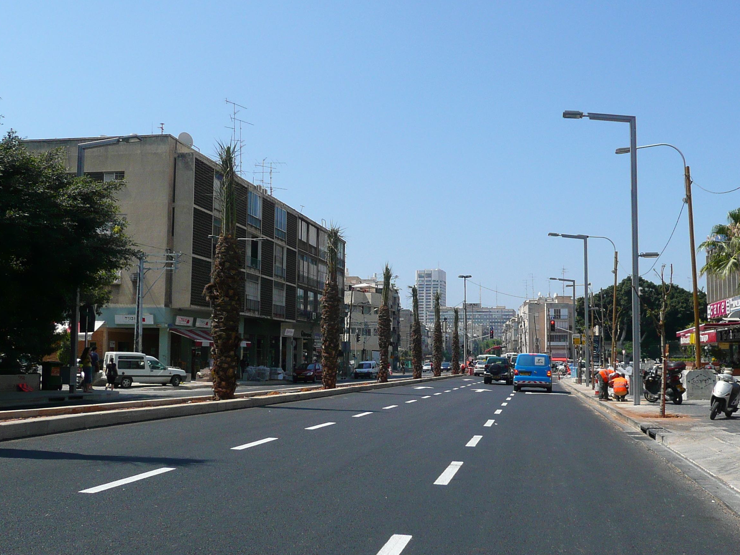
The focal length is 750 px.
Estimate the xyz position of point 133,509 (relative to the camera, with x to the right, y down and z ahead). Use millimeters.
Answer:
(-2069, 2038, 6713)

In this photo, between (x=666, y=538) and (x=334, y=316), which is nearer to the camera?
(x=666, y=538)

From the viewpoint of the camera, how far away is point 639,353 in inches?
955

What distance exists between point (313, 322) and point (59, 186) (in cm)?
4834

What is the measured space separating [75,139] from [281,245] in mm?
20010

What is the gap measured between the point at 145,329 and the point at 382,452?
41.8 meters

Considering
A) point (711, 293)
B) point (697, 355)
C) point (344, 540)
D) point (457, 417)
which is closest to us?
point (344, 540)

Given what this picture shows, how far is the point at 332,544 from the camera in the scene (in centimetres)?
569

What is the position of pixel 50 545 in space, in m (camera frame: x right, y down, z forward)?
(-2.27, 1.91, 5.48)

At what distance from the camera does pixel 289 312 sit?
67.8 metres

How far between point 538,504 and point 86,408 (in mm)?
11702

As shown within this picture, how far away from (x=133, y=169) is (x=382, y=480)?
44722 mm

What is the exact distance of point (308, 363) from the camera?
236ft

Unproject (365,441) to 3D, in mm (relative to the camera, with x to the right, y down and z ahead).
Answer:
(-76, 2754, 12602)

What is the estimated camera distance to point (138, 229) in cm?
4909

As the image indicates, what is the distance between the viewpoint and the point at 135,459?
9.79 meters

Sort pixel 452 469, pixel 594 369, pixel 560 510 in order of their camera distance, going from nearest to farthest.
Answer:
1. pixel 560 510
2. pixel 452 469
3. pixel 594 369

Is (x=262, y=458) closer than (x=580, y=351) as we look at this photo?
Yes

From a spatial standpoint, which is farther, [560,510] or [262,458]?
[262,458]

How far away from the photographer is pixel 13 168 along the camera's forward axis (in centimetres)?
2546

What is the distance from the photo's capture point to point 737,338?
51954 millimetres

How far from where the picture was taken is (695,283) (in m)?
26.9

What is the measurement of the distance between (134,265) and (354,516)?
132 ft
